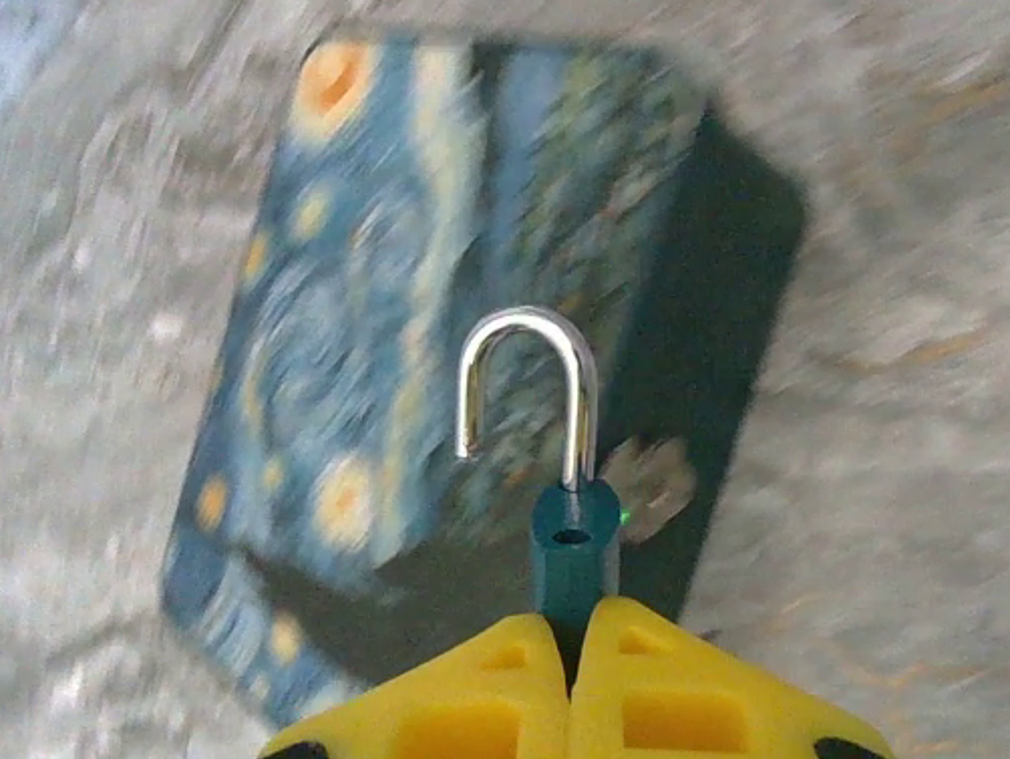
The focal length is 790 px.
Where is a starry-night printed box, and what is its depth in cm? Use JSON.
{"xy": [461, 176], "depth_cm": 17.6}
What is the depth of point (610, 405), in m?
0.149
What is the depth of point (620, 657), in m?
0.078
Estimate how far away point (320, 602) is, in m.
0.187
